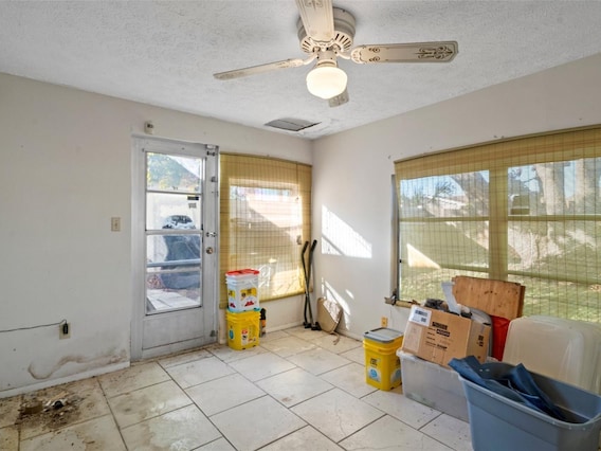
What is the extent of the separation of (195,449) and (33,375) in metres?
1.71

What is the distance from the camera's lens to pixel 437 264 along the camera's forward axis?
3169 mm

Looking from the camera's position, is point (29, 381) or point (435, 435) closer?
point (435, 435)

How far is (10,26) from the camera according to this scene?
203 centimetres

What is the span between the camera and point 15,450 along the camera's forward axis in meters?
2.06

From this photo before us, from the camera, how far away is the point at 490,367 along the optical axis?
2063mm

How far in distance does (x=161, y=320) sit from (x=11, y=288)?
4.19 feet

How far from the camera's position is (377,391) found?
2.78 metres

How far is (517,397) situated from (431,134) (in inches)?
92.0

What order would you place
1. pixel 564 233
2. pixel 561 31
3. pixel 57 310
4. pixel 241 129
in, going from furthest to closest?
pixel 241 129 > pixel 57 310 > pixel 564 233 > pixel 561 31

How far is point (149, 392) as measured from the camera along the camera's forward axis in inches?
108

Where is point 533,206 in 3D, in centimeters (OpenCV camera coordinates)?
(180, -14, 255)

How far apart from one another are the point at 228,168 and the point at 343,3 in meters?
2.42

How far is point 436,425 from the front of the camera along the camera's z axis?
2.29m

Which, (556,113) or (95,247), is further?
(95,247)

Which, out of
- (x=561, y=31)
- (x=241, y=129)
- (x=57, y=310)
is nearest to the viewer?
(x=561, y=31)

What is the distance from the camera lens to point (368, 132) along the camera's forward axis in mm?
3844

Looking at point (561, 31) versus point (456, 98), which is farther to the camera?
point (456, 98)

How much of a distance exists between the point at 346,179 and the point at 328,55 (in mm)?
2297

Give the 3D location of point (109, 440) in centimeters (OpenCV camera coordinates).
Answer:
(-121, 137, 214)

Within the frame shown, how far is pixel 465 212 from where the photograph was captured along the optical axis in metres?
2.96

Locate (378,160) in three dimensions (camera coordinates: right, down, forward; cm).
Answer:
(88, -73, 375)

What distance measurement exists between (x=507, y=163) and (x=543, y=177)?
0.93ft
